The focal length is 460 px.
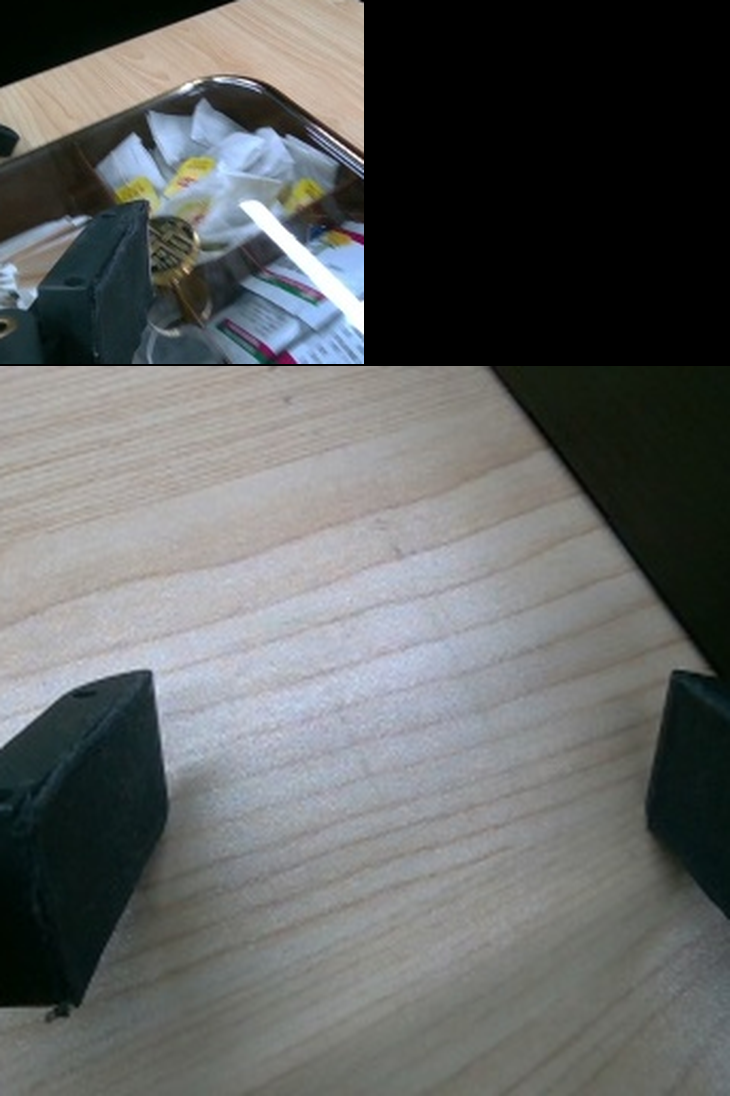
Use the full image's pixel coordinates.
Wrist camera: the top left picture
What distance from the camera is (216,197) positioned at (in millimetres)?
259

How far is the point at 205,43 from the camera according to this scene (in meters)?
0.479

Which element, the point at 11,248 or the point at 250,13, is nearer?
the point at 11,248

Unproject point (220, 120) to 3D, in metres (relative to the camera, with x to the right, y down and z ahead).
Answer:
(0.028, -0.043, 0.324)

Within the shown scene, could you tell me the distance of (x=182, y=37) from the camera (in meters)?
0.494

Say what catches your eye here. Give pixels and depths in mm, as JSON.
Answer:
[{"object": "small brass knob", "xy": [171, 243], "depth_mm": 203}]

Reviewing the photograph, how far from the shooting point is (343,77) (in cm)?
40.9

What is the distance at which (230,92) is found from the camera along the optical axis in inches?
12.61

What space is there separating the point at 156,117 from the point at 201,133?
0.101 ft

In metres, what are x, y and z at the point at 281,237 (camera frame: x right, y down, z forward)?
(0.054, 0.030, 0.244)

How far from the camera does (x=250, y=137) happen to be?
284mm

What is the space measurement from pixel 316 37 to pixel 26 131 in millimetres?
291

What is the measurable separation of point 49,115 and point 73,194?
138 millimetres

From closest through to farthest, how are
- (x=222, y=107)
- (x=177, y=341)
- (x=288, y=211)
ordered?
1. (x=177, y=341)
2. (x=288, y=211)
3. (x=222, y=107)

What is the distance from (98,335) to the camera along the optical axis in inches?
2.77

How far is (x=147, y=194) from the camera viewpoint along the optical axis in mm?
282

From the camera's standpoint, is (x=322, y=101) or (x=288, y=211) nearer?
(x=288, y=211)

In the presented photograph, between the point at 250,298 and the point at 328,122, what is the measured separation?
7.57 inches
